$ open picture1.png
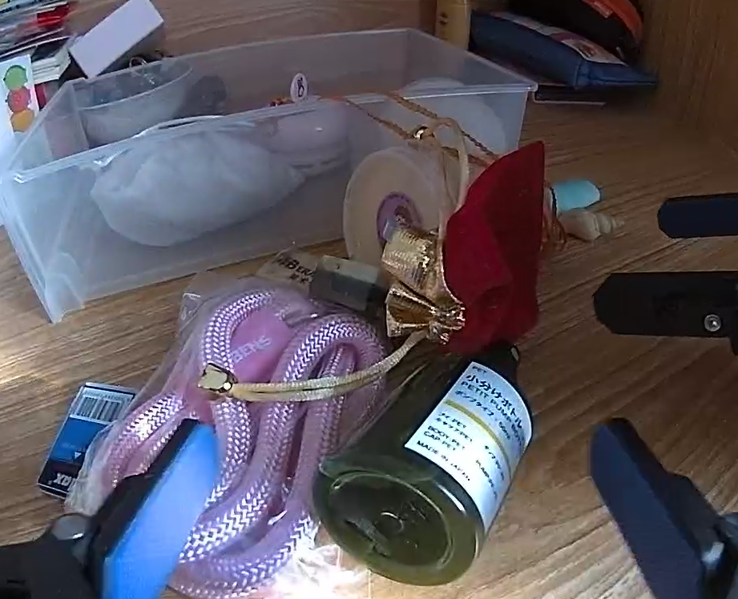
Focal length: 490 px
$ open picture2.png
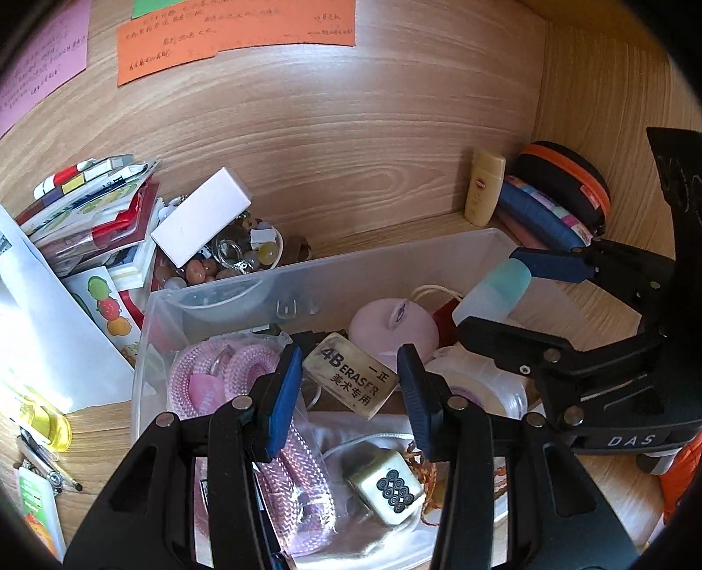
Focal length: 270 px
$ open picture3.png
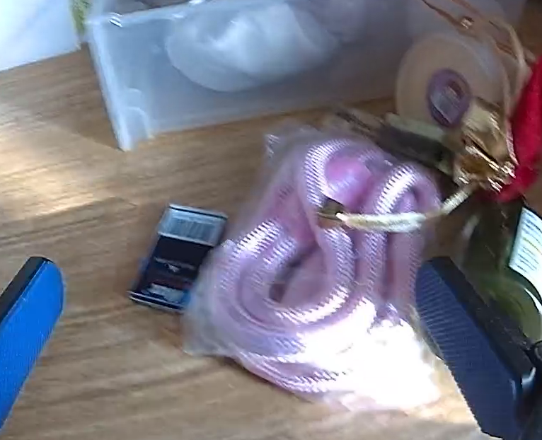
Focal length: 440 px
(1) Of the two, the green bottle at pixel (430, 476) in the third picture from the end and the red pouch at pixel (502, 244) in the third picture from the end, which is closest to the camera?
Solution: The green bottle.
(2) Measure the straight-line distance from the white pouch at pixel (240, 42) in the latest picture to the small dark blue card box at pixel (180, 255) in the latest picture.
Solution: Roughly 10.5 centimetres.
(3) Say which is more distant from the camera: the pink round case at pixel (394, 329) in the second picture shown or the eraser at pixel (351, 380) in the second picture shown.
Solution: The pink round case.
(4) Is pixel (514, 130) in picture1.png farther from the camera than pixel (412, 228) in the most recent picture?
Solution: Yes.
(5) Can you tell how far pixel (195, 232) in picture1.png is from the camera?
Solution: Roughly 21.4 centimetres.
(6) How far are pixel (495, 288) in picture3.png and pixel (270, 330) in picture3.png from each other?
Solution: Roughly 6.9 centimetres.
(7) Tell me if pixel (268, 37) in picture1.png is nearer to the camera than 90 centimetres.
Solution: Yes.
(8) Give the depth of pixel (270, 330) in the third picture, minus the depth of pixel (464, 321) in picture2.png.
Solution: 2.4 centimetres.
